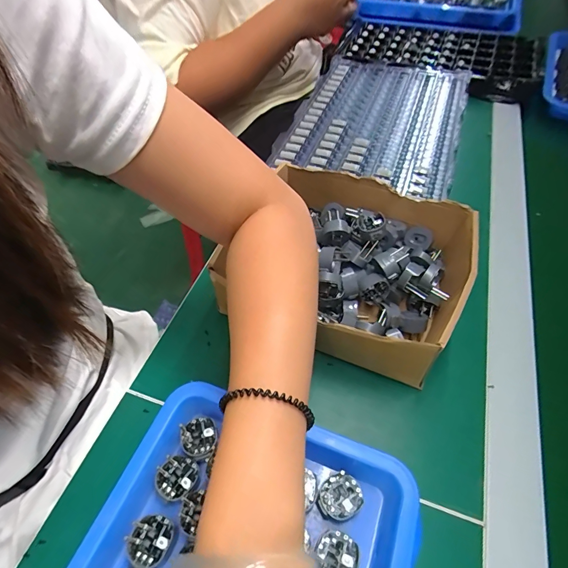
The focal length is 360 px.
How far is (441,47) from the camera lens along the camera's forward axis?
688 mm

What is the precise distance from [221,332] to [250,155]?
0.181m

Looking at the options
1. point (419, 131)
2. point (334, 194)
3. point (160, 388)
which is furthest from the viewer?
point (419, 131)

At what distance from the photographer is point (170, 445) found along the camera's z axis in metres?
0.245

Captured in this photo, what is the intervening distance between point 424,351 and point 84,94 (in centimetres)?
26.0

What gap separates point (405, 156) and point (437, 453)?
35.8cm

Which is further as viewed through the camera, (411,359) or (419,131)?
(419,131)

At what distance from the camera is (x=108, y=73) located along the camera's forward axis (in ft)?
0.548

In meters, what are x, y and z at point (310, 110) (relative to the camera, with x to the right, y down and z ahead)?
(0.040, -0.263, 0.554)

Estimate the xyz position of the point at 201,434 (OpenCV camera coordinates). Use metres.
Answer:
(-0.059, 0.107, 0.254)

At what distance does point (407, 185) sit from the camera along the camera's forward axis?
44.6 centimetres

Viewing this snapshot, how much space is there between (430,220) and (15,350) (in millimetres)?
366

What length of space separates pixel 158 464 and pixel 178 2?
0.609 metres

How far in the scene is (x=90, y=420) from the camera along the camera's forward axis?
311mm

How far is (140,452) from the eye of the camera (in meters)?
0.239

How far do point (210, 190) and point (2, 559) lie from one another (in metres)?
0.334

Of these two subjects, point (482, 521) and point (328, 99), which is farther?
point (328, 99)

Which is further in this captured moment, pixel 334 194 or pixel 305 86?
pixel 305 86

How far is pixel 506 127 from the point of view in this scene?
55.4 cm

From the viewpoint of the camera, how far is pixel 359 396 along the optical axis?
0.320m

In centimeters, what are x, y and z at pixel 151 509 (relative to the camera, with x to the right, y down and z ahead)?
(-8.5, 14.3, 22.6)

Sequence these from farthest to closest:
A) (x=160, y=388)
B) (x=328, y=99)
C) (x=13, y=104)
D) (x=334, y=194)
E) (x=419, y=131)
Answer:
1. (x=328, y=99)
2. (x=419, y=131)
3. (x=334, y=194)
4. (x=160, y=388)
5. (x=13, y=104)

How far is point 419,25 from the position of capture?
73.4cm
